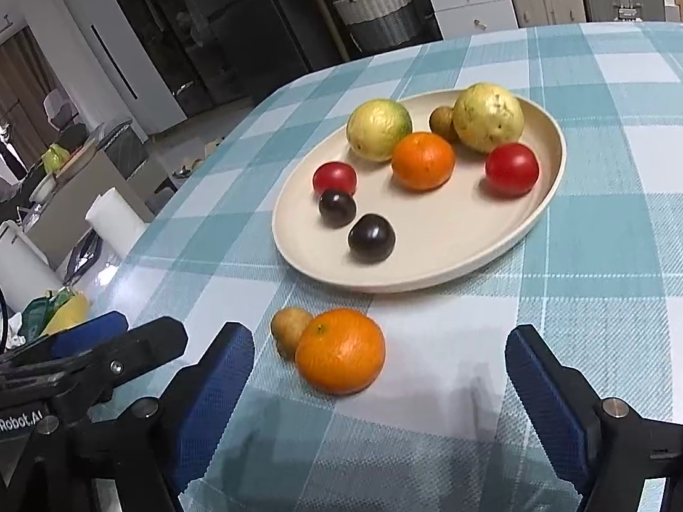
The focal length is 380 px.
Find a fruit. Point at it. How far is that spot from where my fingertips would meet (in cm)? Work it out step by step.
Where the fingertips would meet: pixel (383, 338), depth ≈ 12.9 cm
Fruit: pixel (343, 348), depth ≈ 18.1 cm
Forward = object depth − fingertip depth = 18.1 − 12.9 = 5.2 cm
Right of the fingertips ≈ -1.9 cm
Down from the fingertips ≈ 2.0 cm
Distance = √(forward² + right² + down²) = √(5.2² + (-1.9)² + 2.0²) = 5.9 cm
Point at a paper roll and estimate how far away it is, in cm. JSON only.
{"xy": [110, 215], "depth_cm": 57.3}
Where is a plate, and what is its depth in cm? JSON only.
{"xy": [455, 228], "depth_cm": 25.1}
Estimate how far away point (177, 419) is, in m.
0.070
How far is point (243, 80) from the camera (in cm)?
240.3
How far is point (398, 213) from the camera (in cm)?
28.3
